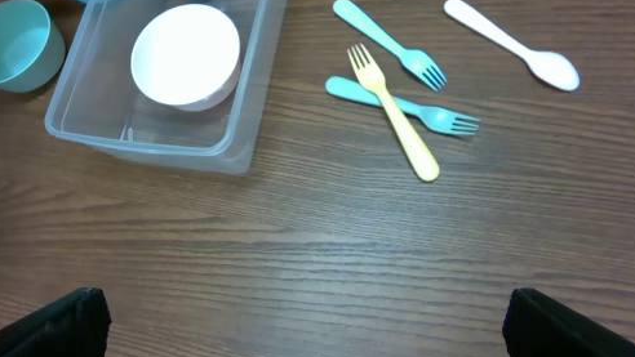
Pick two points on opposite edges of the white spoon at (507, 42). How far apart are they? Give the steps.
Physical size: about 15.4 cm
Endpoints: (444, 8), (578, 82)
Apparent size = sqrt((578 - 444)^2 + (82 - 8)^2) = 153 px
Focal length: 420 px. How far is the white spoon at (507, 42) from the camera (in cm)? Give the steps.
Distance from the camera = focal length * physical size / apparent size = 420 * 15.4 / 153 = 42.3 cm
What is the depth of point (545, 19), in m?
0.44
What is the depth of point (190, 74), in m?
0.45
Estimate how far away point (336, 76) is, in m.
0.46
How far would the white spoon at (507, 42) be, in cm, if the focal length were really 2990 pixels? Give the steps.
Distance from the camera = focal length * physical size / apparent size = 2990 * 15.4 / 153 = 301.0 cm
